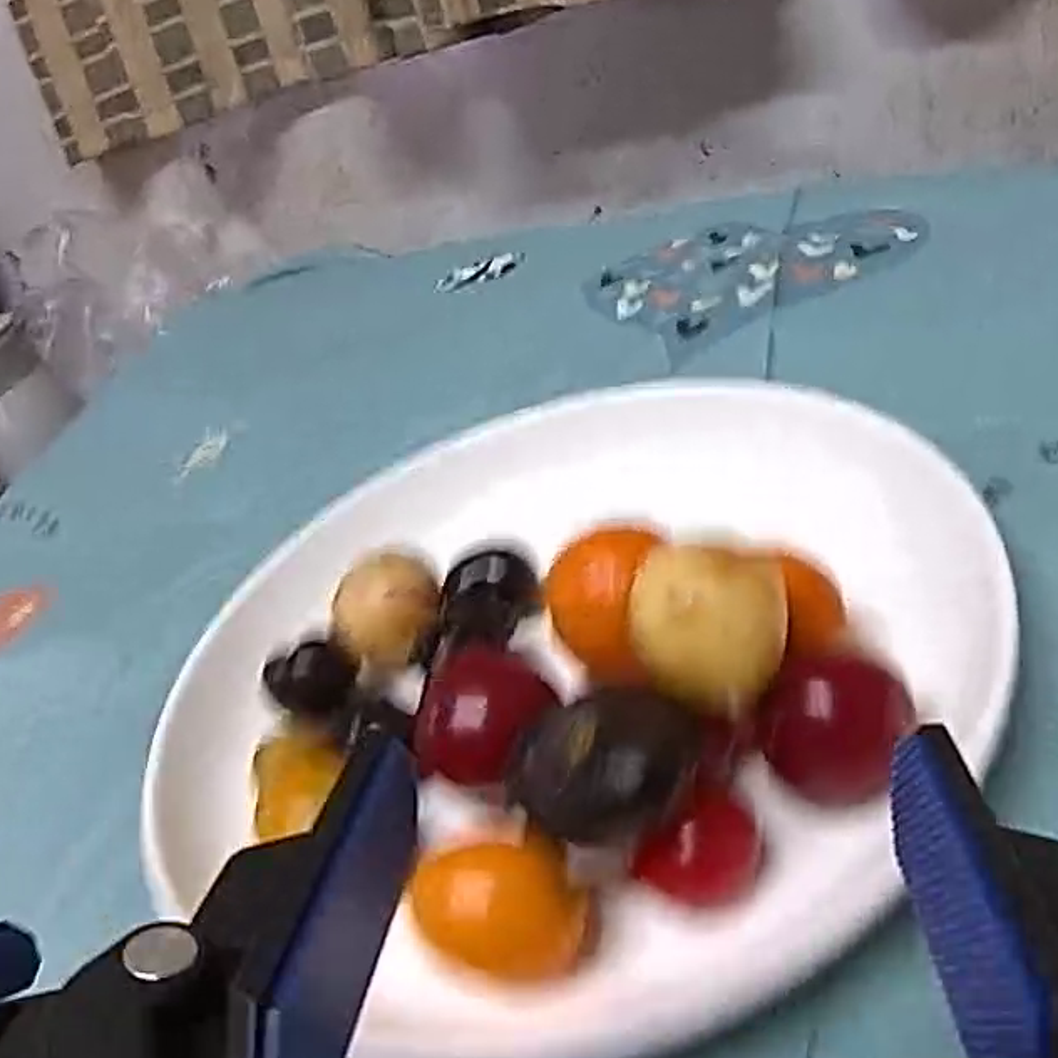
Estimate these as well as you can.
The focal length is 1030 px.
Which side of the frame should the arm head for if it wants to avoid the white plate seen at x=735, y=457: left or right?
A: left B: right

A: left

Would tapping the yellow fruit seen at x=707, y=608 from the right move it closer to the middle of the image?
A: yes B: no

A: yes

